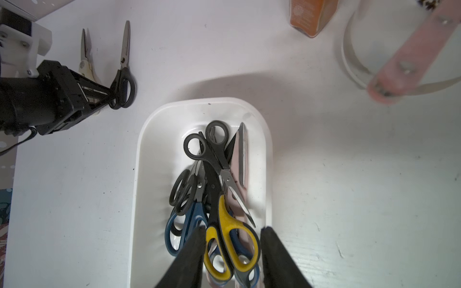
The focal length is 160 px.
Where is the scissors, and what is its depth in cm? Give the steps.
Pixel: (124, 100)
Edges: (122, 107), (127, 20)
Size in the image = √((127 − 122)² + (107 − 20)²) = 87 px
Actual size ≈ 16.6 cm
Distance = focal length × actual size / size in the image = 160 × 16.6 / 87 = 30.5 cm
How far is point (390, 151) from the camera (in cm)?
17.1
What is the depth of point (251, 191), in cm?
21.3
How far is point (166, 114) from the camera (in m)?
0.202
